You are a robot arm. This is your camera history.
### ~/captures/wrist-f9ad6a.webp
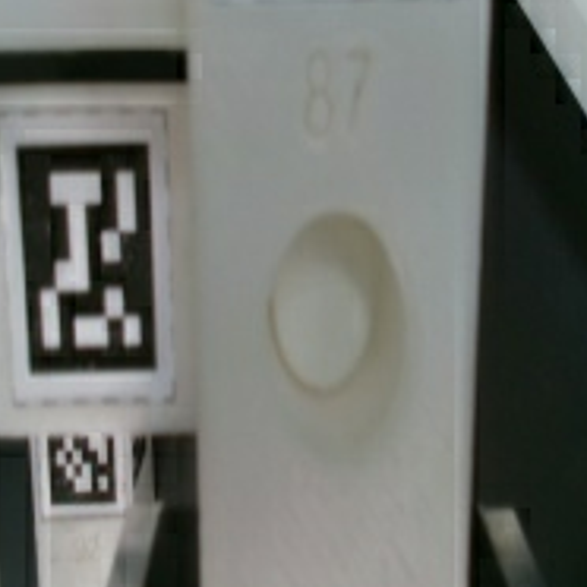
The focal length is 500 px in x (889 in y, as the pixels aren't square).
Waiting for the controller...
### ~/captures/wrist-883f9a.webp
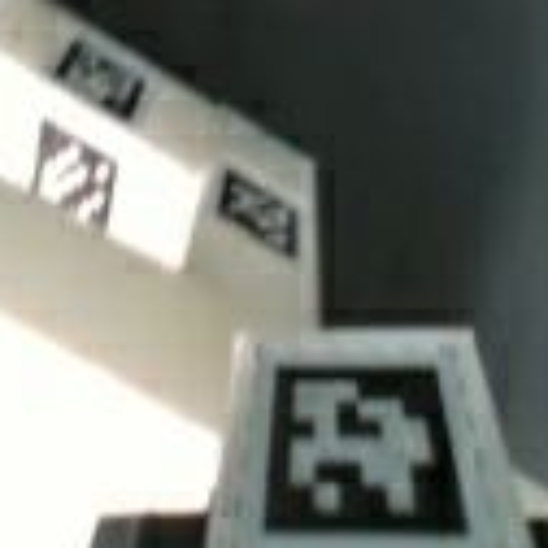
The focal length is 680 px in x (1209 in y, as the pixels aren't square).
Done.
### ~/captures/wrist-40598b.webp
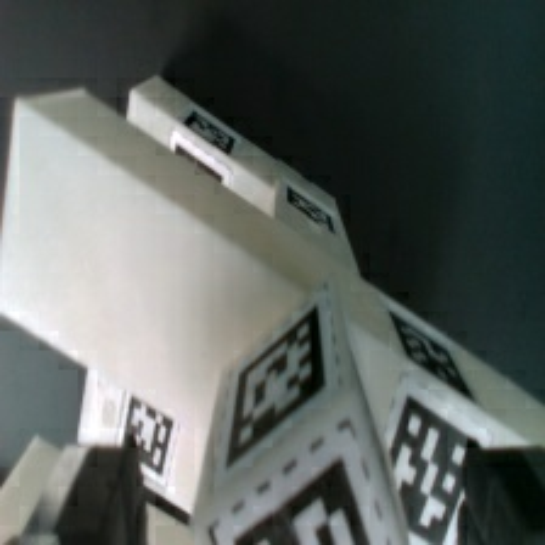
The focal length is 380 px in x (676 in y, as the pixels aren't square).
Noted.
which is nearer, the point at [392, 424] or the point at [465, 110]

point at [392, 424]

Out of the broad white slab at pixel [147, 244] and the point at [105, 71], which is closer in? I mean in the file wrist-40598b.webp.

broad white slab at pixel [147, 244]

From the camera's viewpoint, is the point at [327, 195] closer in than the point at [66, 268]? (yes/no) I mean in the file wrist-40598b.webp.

no

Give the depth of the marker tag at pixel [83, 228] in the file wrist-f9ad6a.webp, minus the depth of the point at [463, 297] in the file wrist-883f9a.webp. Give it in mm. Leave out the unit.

-143

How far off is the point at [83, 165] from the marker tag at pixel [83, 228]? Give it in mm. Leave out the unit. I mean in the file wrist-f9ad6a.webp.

5

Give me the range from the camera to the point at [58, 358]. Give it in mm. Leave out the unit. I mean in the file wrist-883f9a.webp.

112

